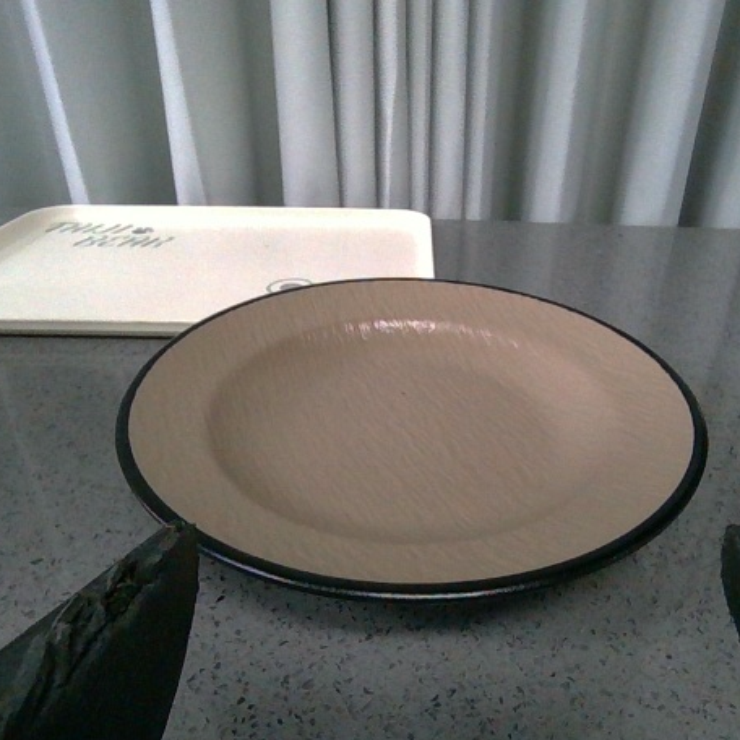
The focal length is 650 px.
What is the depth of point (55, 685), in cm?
6.8
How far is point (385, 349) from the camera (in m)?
0.334
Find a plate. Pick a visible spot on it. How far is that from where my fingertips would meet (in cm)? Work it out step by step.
Where the fingertips would meet: pixel (443, 542), depth ≈ 10.0 cm
Plate: pixel (398, 438), depth ≈ 28.6 cm
Ahead = object depth − fingertip depth = 28.6 − 10.0 = 18.6 cm
Right of the fingertips ≈ -0.6 cm
Down from the fingertips ≈ -0.4 cm
Total distance = √(ahead² + right² + down²) = √(18.6² + (-0.6)² + (-0.4)²) = 18.6 cm
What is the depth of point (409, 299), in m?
0.345
